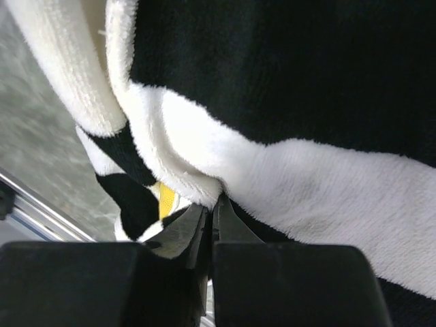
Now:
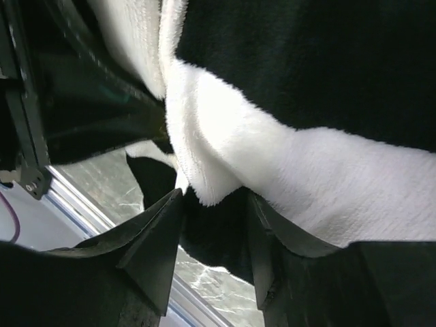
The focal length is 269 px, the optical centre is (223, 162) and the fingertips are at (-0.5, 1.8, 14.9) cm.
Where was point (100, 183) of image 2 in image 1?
[71, 196]
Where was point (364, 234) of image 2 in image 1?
[344, 230]
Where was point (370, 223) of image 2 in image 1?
[349, 221]
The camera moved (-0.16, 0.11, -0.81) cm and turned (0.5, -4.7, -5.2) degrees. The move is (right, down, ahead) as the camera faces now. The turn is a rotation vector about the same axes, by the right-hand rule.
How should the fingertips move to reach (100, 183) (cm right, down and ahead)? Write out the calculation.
Same point in image 1: (71, 196)
Lens distortion: small
With the camera's turn undone = (71, 196) rotated by (-0.5, 4.7, 5.2) degrees = (96, 185)
Parallax in x = 96 - 100 = -4 px, too small to triangulate
Estimated depth ≈ 31.9 cm
Right of the camera ≈ -14.7 cm
Down from the camera ≈ 2.6 cm
From the fingertips = (right, down, depth) - fingertips = (-14.7, 2.6, 31.9) - (-0.5, 1.8, 14.9) = (-14.2, 0.8, 17.0) cm
Is that point where the fingertips would close? no
